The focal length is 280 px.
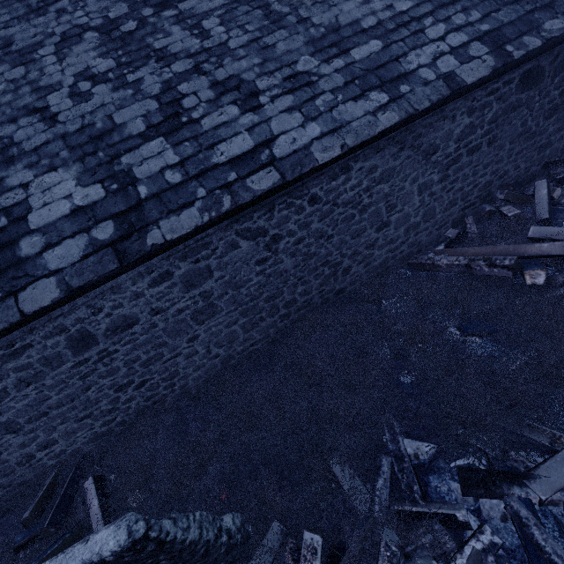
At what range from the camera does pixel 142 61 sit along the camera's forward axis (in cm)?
423

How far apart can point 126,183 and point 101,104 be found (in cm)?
136

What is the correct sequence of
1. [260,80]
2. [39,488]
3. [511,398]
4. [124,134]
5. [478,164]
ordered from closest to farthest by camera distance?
1. [511,398]
2. [124,134]
3. [260,80]
4. [39,488]
5. [478,164]

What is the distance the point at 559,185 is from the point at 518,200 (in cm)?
107

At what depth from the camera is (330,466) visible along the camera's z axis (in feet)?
11.3

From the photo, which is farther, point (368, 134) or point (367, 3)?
point (367, 3)

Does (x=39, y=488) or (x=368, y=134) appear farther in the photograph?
(x=39, y=488)

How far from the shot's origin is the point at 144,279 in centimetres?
384

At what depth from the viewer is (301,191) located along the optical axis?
416 cm

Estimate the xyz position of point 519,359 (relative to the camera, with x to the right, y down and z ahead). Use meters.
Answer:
(2.92, 0.95, 3.47)

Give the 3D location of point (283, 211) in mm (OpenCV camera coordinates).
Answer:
(20, -1042, 4195)

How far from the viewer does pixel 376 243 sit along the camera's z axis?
5195mm

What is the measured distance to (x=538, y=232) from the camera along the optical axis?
4.62 meters

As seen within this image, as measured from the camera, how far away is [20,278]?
3.40 metres

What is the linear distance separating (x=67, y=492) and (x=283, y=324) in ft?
13.2

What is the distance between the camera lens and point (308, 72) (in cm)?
424

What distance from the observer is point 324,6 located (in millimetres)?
4562

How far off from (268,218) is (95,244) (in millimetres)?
2266

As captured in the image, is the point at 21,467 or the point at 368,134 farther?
the point at 21,467

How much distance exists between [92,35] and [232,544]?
7.01m

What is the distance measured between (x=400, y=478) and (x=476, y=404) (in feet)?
3.92

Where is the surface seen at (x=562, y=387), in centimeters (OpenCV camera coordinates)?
(309, 116, 310)

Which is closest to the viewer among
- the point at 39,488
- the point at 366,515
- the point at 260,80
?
the point at 366,515
